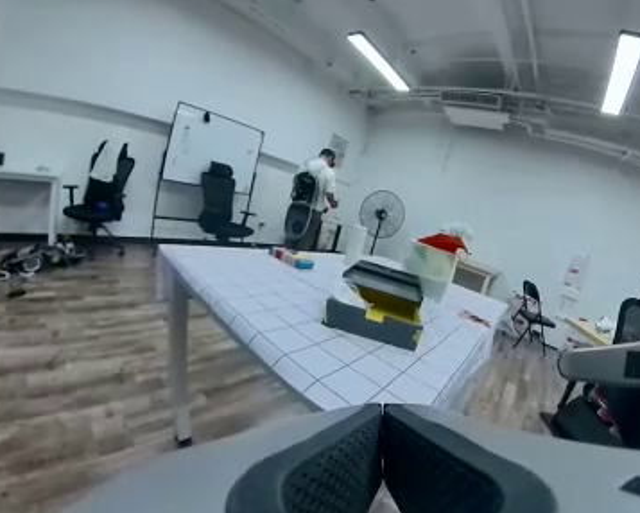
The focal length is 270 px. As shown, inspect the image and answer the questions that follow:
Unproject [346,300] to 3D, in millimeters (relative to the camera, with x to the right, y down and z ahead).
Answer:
(56, 94, 574)

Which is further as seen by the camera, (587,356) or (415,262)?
(415,262)

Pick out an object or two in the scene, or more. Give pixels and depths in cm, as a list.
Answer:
- distant box (382,304): 64.9 cm

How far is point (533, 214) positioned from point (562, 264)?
2.727ft

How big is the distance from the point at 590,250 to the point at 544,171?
1.328 metres

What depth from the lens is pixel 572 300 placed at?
8.533 ft

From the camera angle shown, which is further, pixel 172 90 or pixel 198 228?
pixel 198 228

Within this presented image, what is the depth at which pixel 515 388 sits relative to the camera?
1.699 m

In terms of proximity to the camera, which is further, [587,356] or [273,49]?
[273,49]

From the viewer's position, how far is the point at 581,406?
0.761 meters

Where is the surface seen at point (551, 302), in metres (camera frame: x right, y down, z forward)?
(3.107, 0.607, 2.804)

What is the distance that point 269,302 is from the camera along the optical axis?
57.7cm

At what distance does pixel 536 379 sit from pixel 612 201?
9.045 feet

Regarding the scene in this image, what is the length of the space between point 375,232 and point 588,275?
10.681 ft

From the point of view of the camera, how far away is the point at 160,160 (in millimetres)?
3035

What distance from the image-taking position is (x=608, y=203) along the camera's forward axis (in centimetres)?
234.6

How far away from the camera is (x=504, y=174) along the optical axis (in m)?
3.378

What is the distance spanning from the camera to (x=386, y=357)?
17.29 inches
